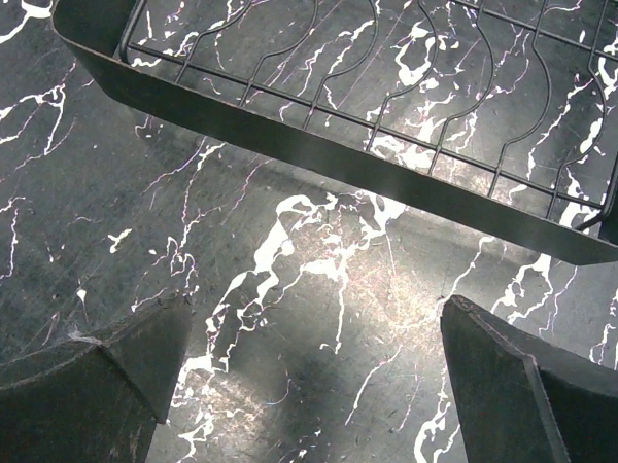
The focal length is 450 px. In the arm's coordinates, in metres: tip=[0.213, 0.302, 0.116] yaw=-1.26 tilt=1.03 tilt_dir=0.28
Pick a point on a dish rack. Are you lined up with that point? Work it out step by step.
Dish rack: pixel (504, 112)
Where the gripper would land if it went straight down: (308, 311)
Offset right in the image ≈ 0.119 m
Offset up in the image ≈ 0.120 m
Image right, in the arm's axes = (cos(yaw), sin(yaw)) = (cos(-1.26), sin(-1.26)) = (0.306, -0.952)
Image up, in the arm's axes = (-sin(yaw), cos(yaw)) = (0.952, 0.306)
Move = offset right × image right + offset up × image up = 0.119 × (0.306, -0.952) + 0.120 × (0.952, 0.306) = (0.151, -0.077) m
Goal = tip + move = (0.213, 0.302) + (0.151, -0.077) = (0.364, 0.225) m
Length of the move = √(0.151² + (-0.077)²) = 0.169 m
Lined up (within 0.02 m)? 0.169 ≥ 0.02, so no
